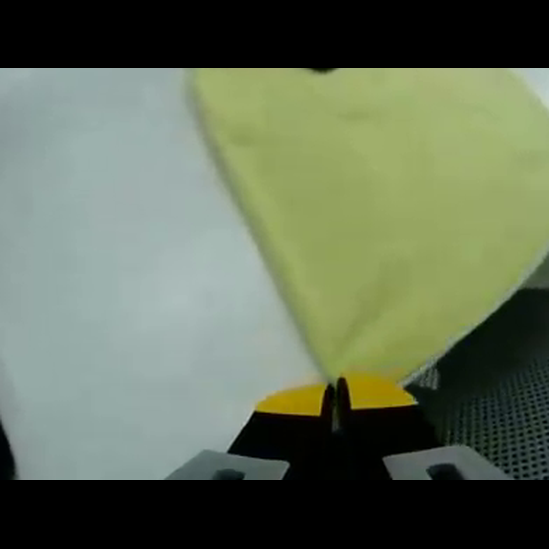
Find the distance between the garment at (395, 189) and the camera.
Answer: 153mm
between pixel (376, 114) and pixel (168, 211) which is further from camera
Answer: pixel (376, 114)
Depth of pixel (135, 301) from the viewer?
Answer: 133mm
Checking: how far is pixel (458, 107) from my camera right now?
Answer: 177mm
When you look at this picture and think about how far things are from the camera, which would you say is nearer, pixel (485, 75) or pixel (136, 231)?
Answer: pixel (136, 231)
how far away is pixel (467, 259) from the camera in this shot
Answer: 144mm
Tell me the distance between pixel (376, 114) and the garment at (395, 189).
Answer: 59mm
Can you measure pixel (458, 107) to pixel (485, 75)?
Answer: 101mm
